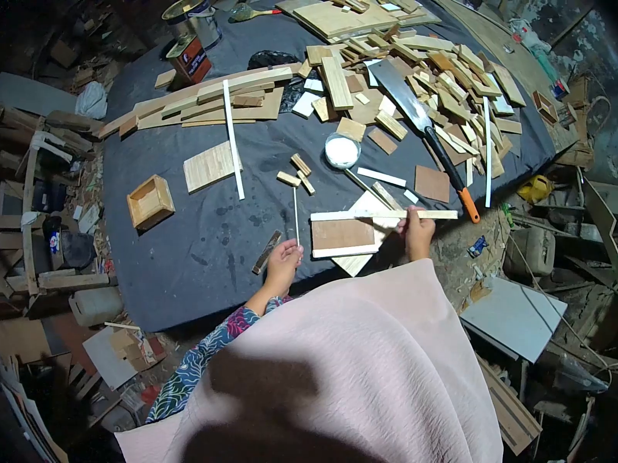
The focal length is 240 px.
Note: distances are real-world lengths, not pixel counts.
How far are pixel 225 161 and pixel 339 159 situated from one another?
0.993ft

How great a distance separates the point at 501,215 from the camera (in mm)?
1292

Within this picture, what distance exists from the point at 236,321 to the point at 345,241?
30.7 cm

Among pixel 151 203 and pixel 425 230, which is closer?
pixel 425 230

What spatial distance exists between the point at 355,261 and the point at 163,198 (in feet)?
1.739

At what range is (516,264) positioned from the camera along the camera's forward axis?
1102mm

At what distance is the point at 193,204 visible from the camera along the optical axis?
0.594 metres

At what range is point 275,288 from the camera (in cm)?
42.9

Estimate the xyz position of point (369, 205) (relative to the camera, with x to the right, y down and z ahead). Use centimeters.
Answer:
(15.6, -6.7, 59.6)

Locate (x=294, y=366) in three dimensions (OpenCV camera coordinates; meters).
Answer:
(-0.014, 0.133, 0.206)

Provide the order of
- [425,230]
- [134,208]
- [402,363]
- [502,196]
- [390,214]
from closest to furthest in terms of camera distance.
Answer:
[402,363]
[425,230]
[390,214]
[134,208]
[502,196]

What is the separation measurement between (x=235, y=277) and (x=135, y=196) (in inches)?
15.32

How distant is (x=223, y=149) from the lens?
597mm

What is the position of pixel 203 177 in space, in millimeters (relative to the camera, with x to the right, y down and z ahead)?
(-286, -147, 589)

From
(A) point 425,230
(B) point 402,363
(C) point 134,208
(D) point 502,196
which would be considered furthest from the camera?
(D) point 502,196

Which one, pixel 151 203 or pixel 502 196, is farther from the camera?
pixel 502 196

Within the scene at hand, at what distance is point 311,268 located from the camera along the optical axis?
57.4cm

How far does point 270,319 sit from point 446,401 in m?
0.206

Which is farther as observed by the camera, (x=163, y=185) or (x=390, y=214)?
(x=163, y=185)

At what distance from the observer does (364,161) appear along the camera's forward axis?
23.48 inches

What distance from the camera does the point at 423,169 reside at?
0.592m

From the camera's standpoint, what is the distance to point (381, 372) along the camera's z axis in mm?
191

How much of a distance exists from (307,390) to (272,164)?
0.535 metres
